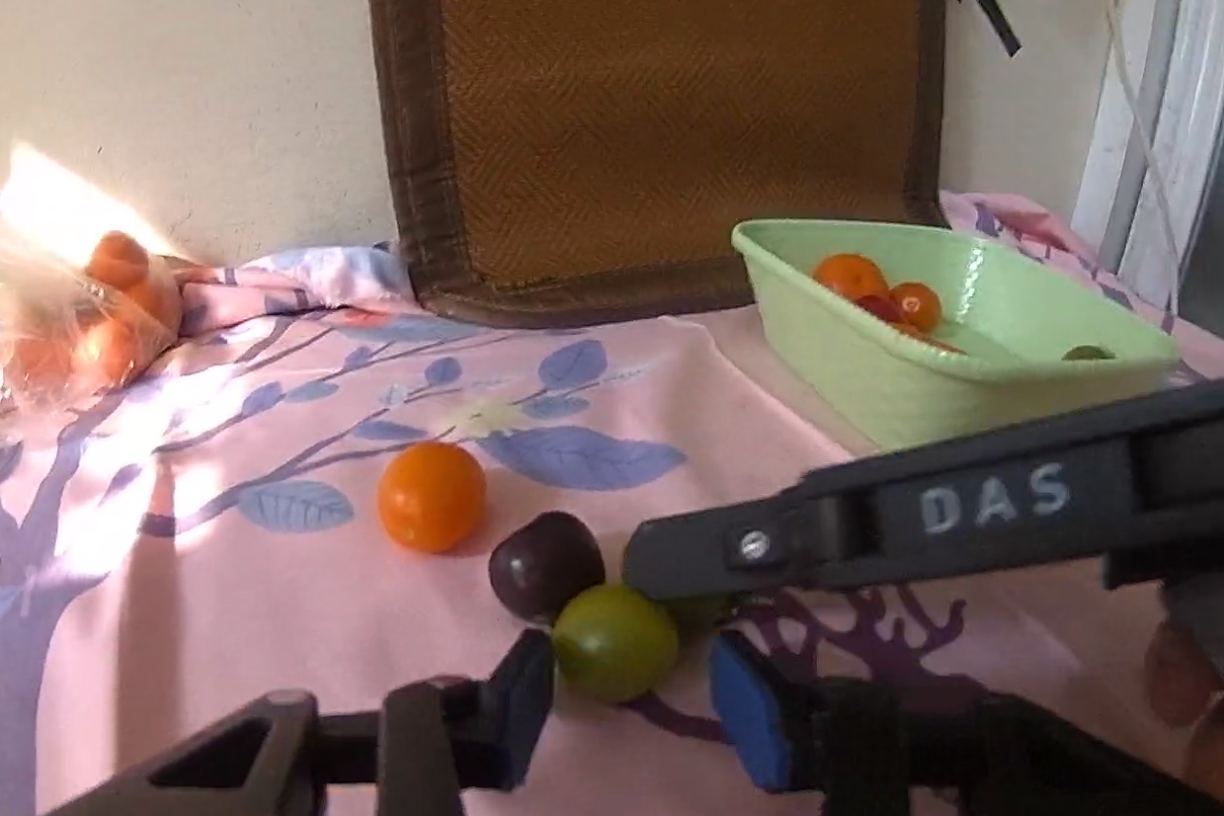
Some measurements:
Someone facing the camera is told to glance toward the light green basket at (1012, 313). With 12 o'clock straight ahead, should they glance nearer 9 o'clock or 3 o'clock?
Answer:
9 o'clock
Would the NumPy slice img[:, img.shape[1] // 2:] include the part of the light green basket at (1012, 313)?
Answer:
yes
